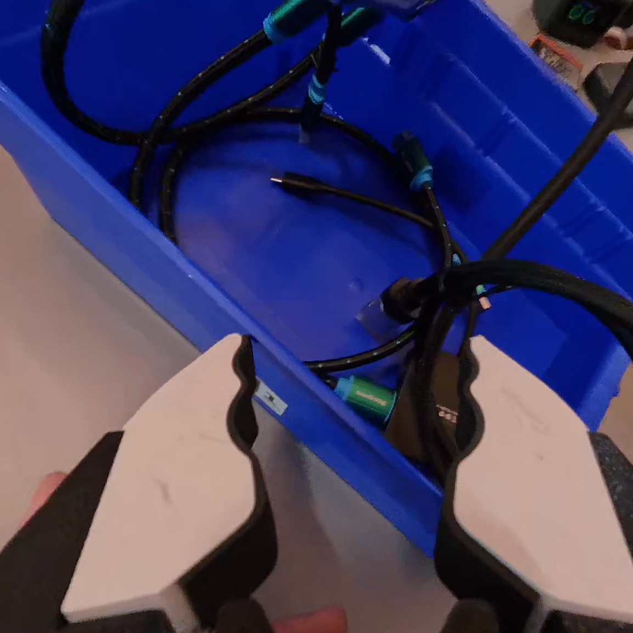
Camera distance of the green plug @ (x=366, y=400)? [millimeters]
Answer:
approximately 213 millimeters
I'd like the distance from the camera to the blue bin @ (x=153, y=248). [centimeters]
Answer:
approximately 15.1 centimeters
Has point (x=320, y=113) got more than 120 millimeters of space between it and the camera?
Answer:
yes
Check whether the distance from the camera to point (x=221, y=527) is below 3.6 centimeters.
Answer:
no
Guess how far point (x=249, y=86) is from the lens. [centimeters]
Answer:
approximately 28.7 centimeters
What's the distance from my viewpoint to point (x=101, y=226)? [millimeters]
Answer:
approximately 176 millimeters
